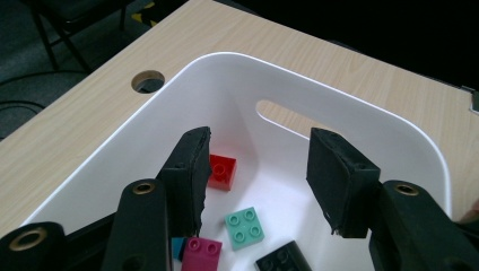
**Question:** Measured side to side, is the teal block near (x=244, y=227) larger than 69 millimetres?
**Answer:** No.

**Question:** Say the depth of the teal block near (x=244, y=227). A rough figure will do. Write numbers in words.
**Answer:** Two hundred forty millimetres.

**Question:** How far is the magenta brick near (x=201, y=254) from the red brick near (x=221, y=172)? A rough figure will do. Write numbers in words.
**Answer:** Eighty-four millimetres.

